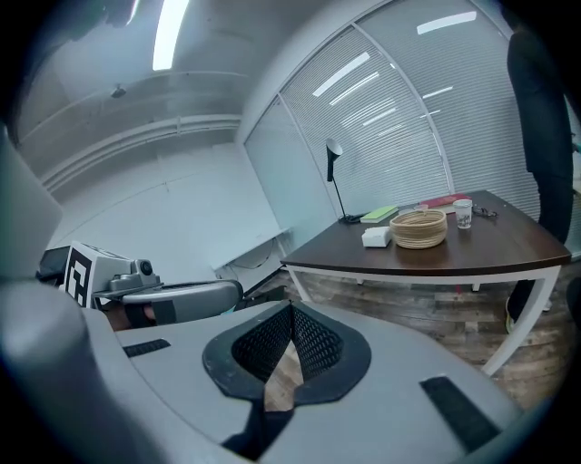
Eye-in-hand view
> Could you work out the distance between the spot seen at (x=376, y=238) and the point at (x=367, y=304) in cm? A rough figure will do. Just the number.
89
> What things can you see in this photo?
There is a table with a round woven basket, a small white item, a cup, a green item, a red item and a black lamp, along with a person in dark clothes, glass panels with blinds and a gripper.
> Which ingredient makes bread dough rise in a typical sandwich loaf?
Yeast
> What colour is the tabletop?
Dark brown
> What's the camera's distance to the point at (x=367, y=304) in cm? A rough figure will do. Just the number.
104
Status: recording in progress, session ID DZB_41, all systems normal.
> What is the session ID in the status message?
The session ID is DZB_41.
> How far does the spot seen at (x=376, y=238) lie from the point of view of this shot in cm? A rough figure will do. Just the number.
49
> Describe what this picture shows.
A wide-angle view over a gripper shows an office-like room with a few items on a table, a person in dark clothes standing beside it, and glass panels with blinds behind.
